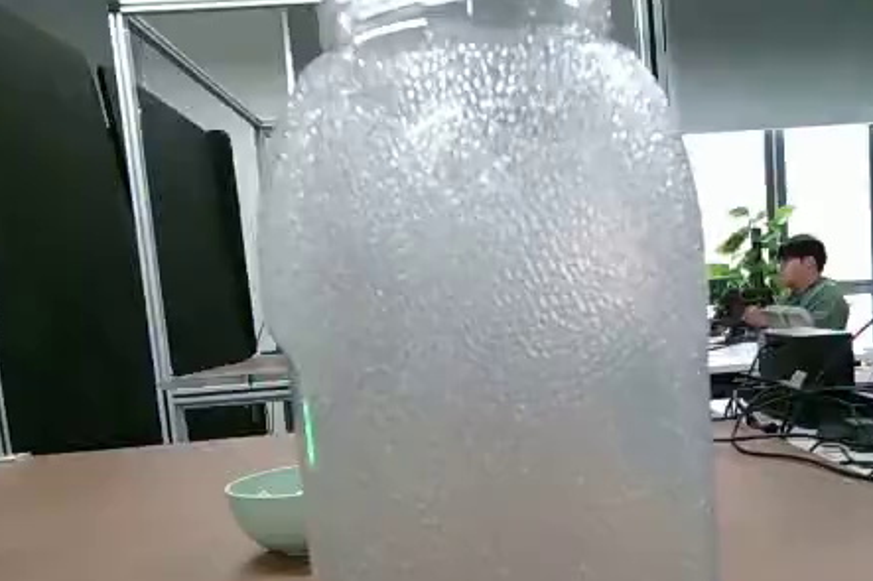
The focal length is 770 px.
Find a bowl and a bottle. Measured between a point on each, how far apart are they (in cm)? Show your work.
Bowl: at (267, 499), depth ≈ 56.2 cm
Bottle: at (485, 272), depth ≈ 12.0 cm
Gap in the image plane ≈ 21.7 cm
Depth gap = 56.2 - 12.0 = 44.2 cm
Distance = sqrt(gap in the image plane^2 + depth gap^2) = sqrt(21.7^2 + 44.2^2) = 49.2 cm
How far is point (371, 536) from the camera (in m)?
0.127
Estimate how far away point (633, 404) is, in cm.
12.9
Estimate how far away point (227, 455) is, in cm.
115.2
